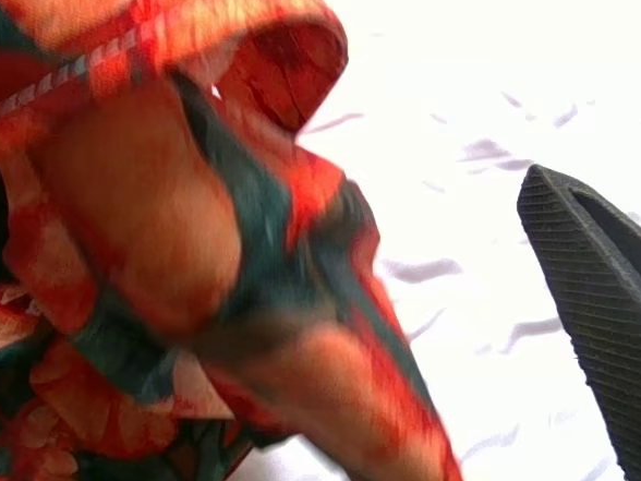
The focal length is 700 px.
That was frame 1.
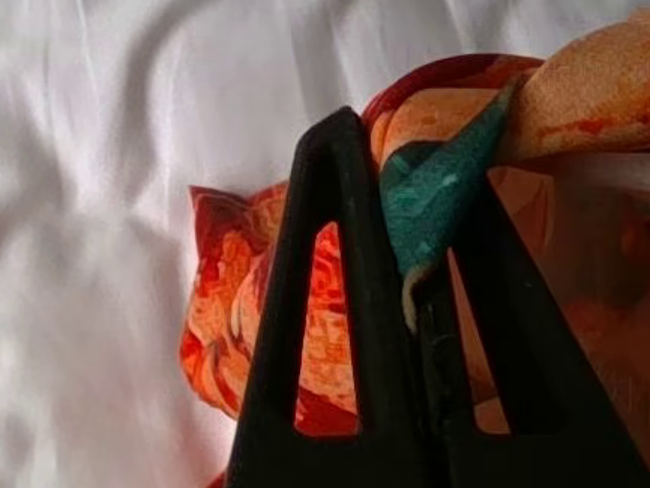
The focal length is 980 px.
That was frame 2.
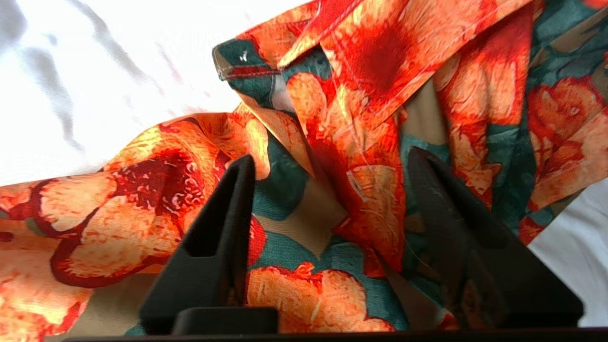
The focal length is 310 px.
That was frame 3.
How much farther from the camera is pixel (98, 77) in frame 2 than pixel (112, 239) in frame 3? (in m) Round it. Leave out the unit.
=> 0.18
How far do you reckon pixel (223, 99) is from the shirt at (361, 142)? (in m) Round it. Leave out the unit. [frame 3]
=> 0.10
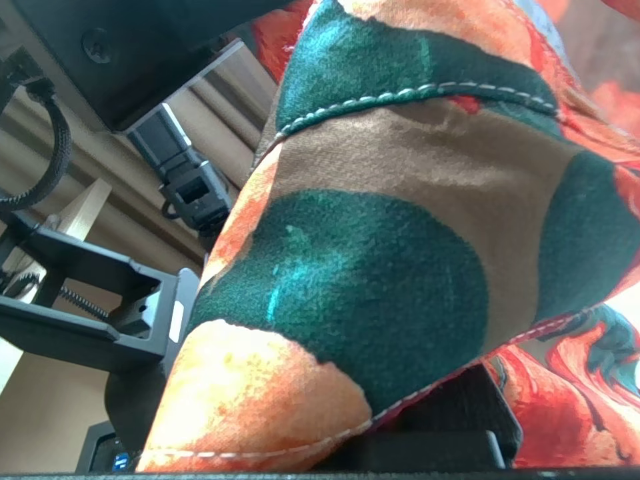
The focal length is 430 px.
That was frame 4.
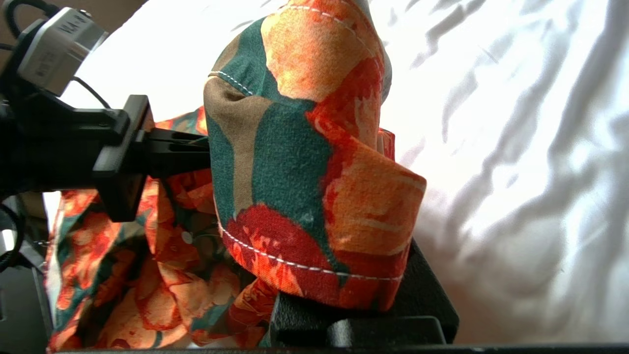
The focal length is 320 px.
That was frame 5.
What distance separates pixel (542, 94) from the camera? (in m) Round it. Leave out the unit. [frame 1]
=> 0.58
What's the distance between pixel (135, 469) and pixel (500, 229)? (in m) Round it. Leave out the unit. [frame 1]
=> 0.31
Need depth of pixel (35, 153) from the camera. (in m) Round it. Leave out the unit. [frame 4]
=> 1.59
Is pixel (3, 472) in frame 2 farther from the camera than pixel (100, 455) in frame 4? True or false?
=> false
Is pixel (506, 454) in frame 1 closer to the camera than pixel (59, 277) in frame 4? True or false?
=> false
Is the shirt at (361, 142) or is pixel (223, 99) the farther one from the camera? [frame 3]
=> pixel (223, 99)
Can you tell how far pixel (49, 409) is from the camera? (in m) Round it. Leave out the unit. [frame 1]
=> 0.45
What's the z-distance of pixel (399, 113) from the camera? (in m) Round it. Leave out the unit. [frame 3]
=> 0.18
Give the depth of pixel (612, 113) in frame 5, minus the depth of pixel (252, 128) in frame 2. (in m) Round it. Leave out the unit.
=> -0.12
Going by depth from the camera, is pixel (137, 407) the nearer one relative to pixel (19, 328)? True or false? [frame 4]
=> false
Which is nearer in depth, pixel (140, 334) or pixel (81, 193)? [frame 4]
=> pixel (140, 334)
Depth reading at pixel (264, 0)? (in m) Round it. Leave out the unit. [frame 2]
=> 0.34
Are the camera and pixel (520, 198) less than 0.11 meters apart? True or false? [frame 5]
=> false
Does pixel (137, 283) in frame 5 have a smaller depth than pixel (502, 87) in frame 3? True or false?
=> false
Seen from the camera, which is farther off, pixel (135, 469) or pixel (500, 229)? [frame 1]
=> pixel (500, 229)
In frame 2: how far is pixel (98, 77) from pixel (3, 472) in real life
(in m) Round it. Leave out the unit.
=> 0.13
